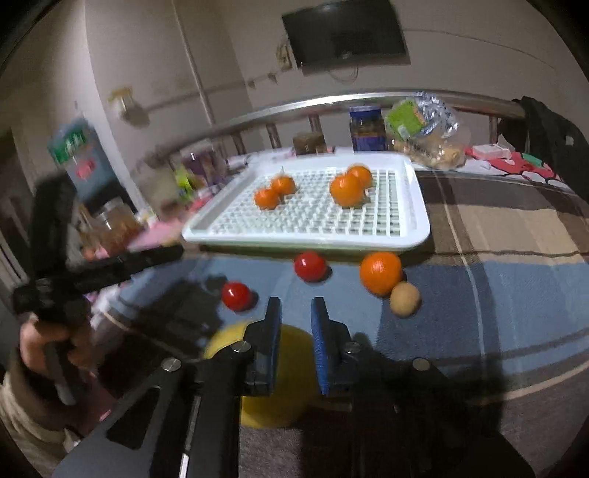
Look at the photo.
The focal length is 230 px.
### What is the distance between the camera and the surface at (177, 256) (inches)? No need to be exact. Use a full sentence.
The camera sees the surface at (177, 256) at a depth of 8 inches.

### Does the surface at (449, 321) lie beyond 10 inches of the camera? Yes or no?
no

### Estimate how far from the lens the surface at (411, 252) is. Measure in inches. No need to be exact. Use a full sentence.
In camera coordinates, the surface at (411, 252) has a depth of 9 inches.

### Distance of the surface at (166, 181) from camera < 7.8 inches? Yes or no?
no

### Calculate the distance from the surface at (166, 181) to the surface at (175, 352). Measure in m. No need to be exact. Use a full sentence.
In the real scene, the surface at (166, 181) and the surface at (175, 352) are separated by 0.37 meters, point to point.

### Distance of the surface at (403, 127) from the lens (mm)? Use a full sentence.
The surface at (403, 127) is at a depth of 358 millimeters.

